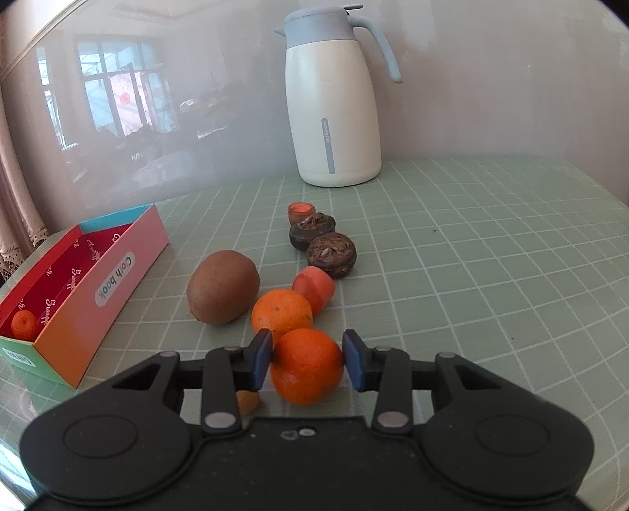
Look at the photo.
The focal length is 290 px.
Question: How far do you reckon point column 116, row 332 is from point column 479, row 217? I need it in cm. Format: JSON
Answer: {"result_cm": 38.9}

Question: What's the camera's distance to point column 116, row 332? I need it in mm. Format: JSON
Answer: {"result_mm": 225}

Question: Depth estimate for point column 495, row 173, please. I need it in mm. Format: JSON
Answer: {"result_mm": 372}

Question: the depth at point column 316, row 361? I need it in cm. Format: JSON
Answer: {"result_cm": 11.5}

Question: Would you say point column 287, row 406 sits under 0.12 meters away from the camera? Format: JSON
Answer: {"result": false}

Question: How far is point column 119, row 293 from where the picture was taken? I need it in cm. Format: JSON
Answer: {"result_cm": 24.8}

